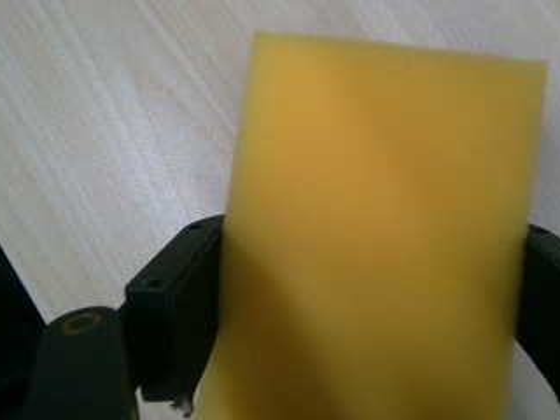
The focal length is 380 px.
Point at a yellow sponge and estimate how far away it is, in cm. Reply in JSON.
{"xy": [384, 165], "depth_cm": 8.3}
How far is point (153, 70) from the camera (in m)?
0.124
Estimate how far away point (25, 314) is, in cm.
18.3
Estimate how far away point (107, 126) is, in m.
0.124
